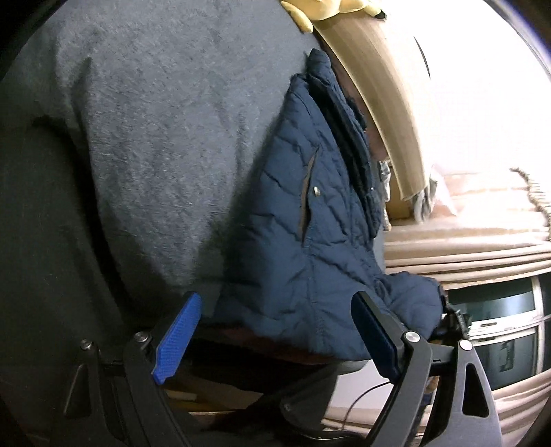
**Question:** What depth would a depth sensor at the camera report for the point at 107,210 in inches?
**Answer:** Its depth is about 3.5 in.

**Question:** I'm trying to tell which is farther from the camera, the point at 193,173 or the point at 252,149.
**Answer:** Probably the point at 252,149.

**Question:** i need the depth for the point at 395,241
In inches, please.
**Answer:** The point at 395,241 sits about 64.6 in away.

**Question:** From the camera's viewpoint, is the point at 199,166 closer in than the point at 309,153?
**Answer:** Yes

**Question:** What's the camera's distance to the point at 116,175 in inches?
**Answer:** Maybe 3.4 in.

**Question:** Find the real distance, not the image one, between the point at 252,149 and the point at 309,153. In inches, please.
**Answer:** About 3.4 in apart.

**Question:** How much is the distance from the point at 107,210 to the point at 116,175 in inches?
**Answer:** The distance is about 0.8 in.

